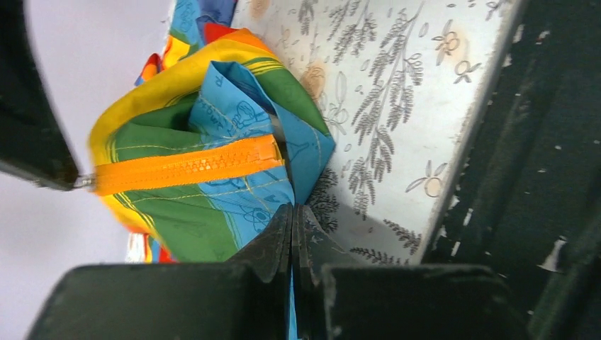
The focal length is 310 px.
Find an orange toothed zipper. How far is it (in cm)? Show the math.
Location: (249, 156)
Edges: (184, 153), (190, 184)
Size in the image = √((190 − 184)² + (184 − 153)²) = 32 px
Real size ≈ 1.6 cm
Distance = focal length × real size ÷ size in the image = 310 × 1.6 ÷ 32 = 15.5 cm
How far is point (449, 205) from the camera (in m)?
0.126
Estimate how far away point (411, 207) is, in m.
0.141
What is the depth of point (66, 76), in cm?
60.7
